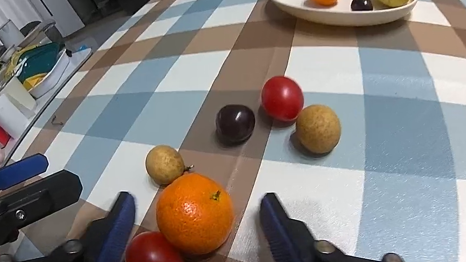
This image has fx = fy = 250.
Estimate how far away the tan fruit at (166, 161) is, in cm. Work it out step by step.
Real size ≈ 2.5 cm
Opposite edges: (148, 175), (179, 153)
Size in pixels = √((179 − 148)² + (175 − 153)²) = 38 px
Depth = focal length × real size ÷ size in pixels = 250 × 2.5 ÷ 38 = 16.4 cm
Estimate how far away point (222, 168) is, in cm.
16.3
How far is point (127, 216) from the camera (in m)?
0.11
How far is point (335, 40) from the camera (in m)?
0.20
